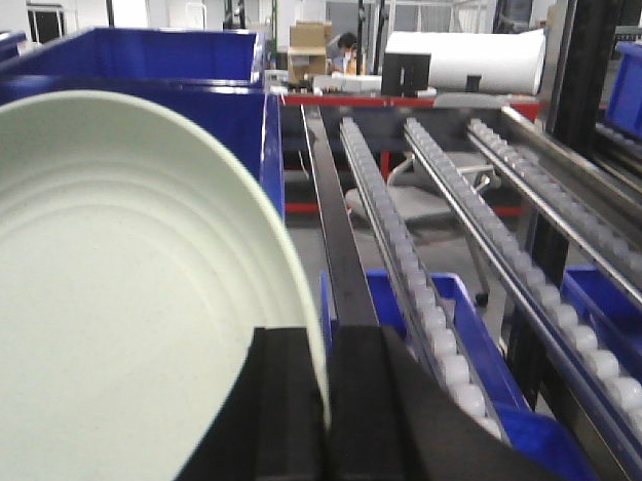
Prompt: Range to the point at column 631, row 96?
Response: approx. 110.3 cm

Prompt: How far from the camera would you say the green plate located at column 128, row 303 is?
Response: approx. 19.4 cm

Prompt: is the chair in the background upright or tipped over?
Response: upright

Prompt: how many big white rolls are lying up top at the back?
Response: just one

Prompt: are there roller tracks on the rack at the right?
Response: yes, white rollers

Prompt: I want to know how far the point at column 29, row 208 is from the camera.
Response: approx. 19.7 cm

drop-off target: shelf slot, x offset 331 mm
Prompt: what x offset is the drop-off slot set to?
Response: The drop-off slot's x offset is 331 mm.

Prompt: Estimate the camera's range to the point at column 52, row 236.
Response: approx. 19.8 cm

